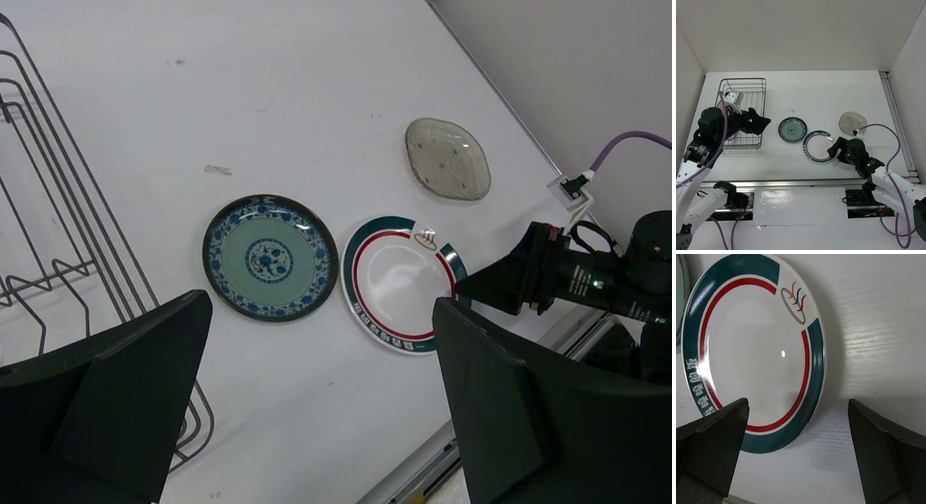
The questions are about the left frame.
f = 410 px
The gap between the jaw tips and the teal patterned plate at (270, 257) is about 0.322 metres.
